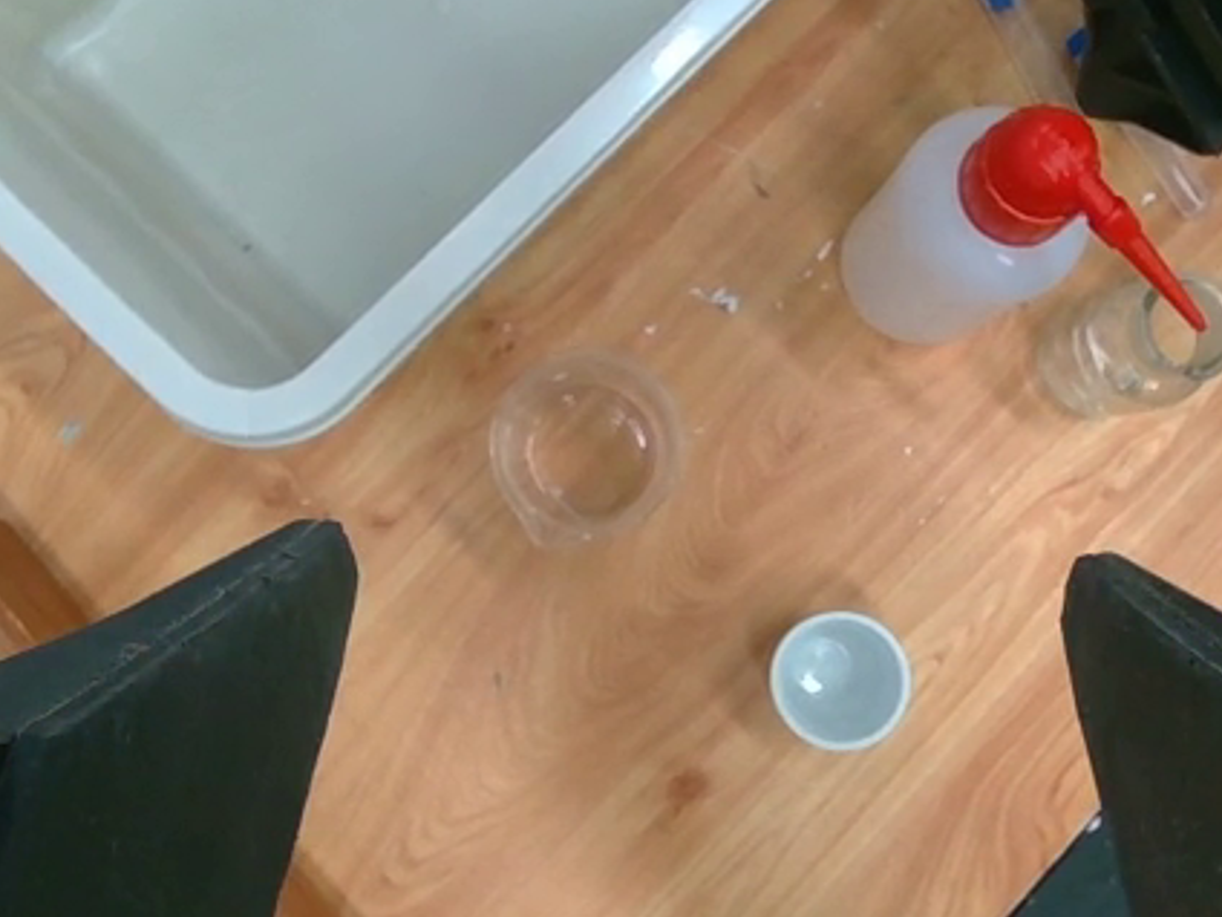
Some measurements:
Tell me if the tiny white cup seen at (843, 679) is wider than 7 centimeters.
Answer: Nope.
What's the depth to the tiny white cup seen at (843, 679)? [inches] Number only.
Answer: 16.5
